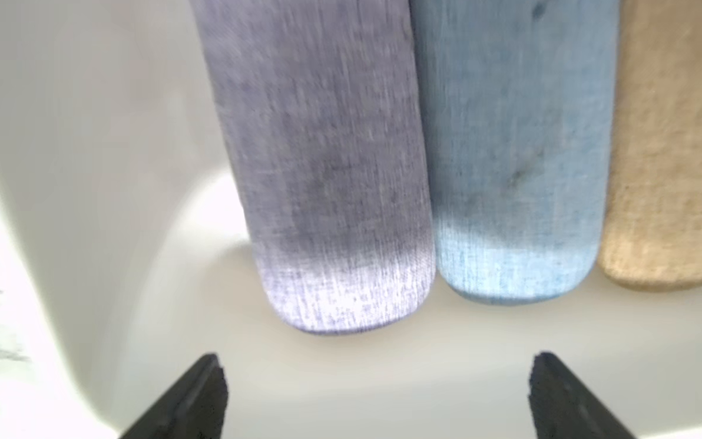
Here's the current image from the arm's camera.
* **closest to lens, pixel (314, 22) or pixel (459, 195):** pixel (314, 22)
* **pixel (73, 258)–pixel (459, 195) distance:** 4 inches
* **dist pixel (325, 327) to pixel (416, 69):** 3 inches
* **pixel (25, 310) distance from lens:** 4 inches
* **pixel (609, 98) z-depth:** 4 inches
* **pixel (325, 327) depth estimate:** 6 inches
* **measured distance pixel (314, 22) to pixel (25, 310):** 4 inches
